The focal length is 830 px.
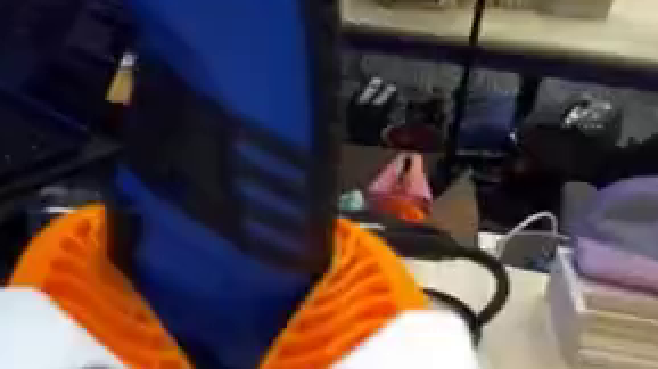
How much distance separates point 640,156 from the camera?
8.194 ft

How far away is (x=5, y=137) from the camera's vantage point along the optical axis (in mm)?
904

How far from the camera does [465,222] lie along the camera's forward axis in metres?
1.071

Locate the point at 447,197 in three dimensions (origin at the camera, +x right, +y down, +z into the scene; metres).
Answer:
(0.148, 0.016, 1.105)

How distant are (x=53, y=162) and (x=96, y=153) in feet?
0.170

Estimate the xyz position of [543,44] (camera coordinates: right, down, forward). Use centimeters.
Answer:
(49.3, -33.0, 203.7)

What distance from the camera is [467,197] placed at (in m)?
1.119

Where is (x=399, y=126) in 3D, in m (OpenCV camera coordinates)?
(0.210, -0.180, 2.615)

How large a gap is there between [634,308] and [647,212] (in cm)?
8.6

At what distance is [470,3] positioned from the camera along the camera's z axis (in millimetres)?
2277

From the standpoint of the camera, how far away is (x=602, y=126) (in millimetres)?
2634

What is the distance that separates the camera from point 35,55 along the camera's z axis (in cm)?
99.5

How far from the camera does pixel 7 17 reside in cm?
103.8

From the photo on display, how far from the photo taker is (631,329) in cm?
78.3
